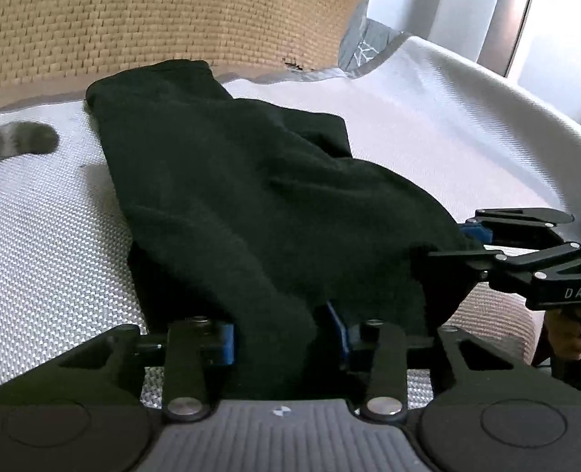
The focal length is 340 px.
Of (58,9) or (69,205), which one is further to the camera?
(58,9)

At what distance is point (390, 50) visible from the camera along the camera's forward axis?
0.667m

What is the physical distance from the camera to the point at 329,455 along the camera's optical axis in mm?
50

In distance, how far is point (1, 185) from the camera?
196mm

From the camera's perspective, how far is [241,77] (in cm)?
50.4

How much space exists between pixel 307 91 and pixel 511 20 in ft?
2.784

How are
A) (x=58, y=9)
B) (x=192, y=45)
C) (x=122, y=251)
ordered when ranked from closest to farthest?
(x=122, y=251) < (x=58, y=9) < (x=192, y=45)

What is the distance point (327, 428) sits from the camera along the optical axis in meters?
0.057

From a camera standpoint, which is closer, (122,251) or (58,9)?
(122,251)

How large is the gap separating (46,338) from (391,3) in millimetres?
1247

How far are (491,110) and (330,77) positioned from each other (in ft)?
1.122

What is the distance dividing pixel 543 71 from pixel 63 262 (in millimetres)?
1298

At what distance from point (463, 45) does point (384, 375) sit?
113.3 centimetres

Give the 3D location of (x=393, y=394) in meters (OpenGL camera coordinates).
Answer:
(0.022, -0.035, -0.066)

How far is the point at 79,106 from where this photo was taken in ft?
1.062

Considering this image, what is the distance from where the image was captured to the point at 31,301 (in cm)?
14.3

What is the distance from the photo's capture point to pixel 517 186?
48.1 cm

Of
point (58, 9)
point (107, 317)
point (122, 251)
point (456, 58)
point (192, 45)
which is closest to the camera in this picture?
point (107, 317)

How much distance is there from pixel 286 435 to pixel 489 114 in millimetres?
706

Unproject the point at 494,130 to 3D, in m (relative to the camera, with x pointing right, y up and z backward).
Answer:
(0.409, 0.207, -0.561)

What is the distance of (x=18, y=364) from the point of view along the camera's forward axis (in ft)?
0.379

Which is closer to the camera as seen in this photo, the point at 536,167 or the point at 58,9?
the point at 58,9

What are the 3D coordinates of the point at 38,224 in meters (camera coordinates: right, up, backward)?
(-0.171, 0.006, -0.183)
